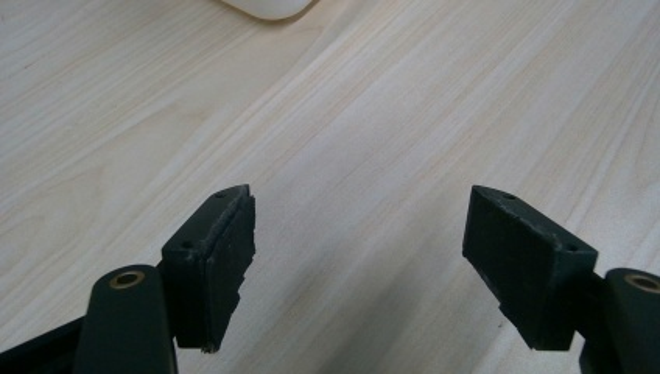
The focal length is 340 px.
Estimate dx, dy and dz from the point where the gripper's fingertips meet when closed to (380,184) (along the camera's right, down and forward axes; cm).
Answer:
(1.1, -0.7, 3.1)

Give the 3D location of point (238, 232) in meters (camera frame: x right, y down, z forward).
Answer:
(-0.023, 0.012, 0.086)

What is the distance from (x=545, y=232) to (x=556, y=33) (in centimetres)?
15.8

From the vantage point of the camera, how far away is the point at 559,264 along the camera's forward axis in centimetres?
6.7

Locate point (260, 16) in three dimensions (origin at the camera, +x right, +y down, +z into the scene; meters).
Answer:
(-0.038, -0.095, 0.187)

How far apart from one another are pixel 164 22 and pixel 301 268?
0.553ft

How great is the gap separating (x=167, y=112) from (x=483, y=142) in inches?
5.96

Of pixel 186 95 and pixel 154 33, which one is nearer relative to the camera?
pixel 186 95

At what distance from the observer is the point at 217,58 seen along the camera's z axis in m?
0.18

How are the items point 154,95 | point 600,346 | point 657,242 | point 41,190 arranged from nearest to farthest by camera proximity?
point 600,346 < point 657,242 < point 41,190 < point 154,95

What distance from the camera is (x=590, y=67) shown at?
166 mm

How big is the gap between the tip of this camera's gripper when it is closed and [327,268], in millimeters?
32

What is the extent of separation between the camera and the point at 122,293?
0.206ft

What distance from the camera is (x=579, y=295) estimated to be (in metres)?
0.07

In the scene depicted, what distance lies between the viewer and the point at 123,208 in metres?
0.14

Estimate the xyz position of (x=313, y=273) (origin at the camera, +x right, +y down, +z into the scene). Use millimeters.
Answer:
(-6, 33, 129)

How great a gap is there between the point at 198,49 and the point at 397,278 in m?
0.16

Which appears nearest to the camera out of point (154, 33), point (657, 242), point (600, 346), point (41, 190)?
point (600, 346)

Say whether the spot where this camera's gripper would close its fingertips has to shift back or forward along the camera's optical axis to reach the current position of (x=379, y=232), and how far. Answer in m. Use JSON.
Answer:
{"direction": "forward", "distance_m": 0.022}

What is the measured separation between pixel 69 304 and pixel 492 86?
8.11 inches

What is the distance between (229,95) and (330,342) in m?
0.12

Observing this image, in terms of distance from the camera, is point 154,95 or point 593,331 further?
point 154,95

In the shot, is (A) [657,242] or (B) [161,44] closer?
(A) [657,242]

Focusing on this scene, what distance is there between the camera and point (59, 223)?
0.14m

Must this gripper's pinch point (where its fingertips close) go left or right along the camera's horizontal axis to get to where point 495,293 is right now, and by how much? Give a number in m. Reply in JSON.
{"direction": "right", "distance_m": 0.032}

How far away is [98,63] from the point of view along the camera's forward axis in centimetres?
18.5

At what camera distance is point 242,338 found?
12.0 cm
